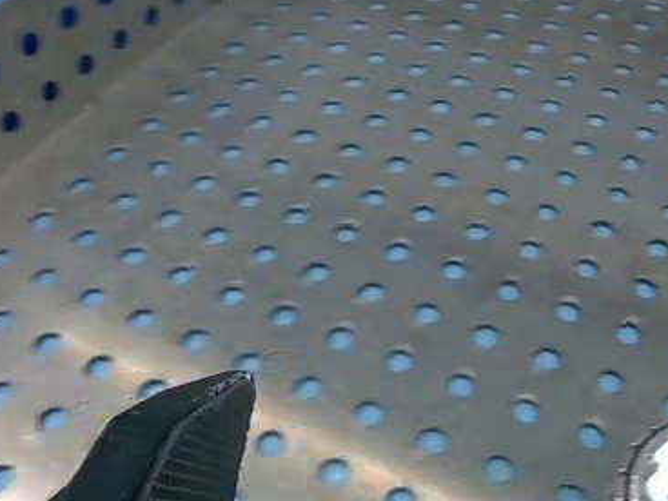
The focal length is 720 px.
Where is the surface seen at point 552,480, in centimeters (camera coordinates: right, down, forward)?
(4.9, 5.2, 15.4)

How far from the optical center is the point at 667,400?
0.549ft

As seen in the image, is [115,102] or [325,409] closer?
[325,409]

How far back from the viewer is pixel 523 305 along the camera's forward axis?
18.9cm

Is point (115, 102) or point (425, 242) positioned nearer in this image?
point (425, 242)

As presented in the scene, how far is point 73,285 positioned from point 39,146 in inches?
2.46

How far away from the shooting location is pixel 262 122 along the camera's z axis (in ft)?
0.82

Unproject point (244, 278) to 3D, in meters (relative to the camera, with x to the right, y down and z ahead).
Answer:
(-0.024, 0.008, 0.201)

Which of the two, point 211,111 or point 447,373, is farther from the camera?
point 211,111

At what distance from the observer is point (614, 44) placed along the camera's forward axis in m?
0.28

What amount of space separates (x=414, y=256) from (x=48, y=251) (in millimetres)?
104

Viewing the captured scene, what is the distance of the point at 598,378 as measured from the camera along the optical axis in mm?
172

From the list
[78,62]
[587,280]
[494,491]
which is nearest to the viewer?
[494,491]

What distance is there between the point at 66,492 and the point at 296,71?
21.7 centimetres

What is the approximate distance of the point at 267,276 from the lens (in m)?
0.20

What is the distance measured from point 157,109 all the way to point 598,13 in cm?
18.0

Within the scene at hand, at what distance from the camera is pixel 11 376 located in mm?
184

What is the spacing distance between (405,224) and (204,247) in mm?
58

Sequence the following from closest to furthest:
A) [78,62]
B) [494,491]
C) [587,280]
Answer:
[494,491] → [587,280] → [78,62]

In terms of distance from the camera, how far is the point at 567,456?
158 millimetres

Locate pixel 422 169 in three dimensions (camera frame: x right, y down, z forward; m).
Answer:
(0.028, -0.025, 0.228)

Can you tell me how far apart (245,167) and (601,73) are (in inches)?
5.35

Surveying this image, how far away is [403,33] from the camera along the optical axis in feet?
0.93
